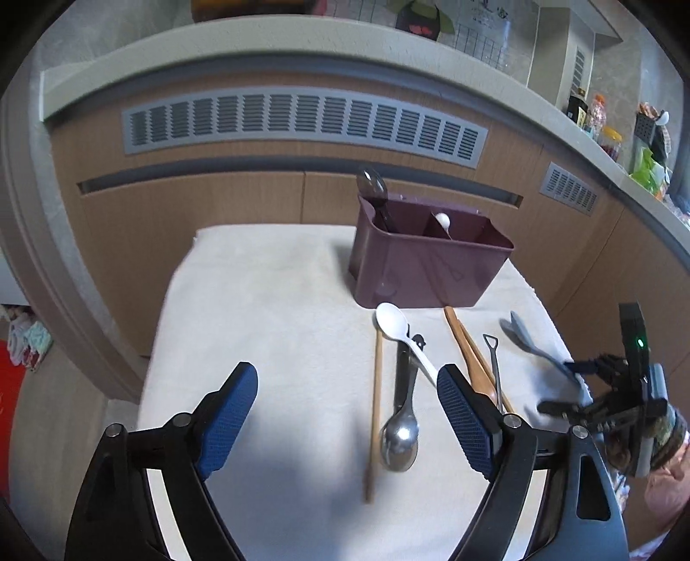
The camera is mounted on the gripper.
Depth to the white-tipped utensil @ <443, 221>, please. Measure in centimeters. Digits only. 30.0
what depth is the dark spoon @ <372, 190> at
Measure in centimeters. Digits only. 27.6
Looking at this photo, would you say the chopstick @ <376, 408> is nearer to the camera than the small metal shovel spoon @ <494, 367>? yes
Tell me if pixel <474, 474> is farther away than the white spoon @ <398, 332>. no
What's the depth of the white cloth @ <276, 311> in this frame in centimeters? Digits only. 28.7
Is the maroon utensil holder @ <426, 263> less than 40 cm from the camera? yes
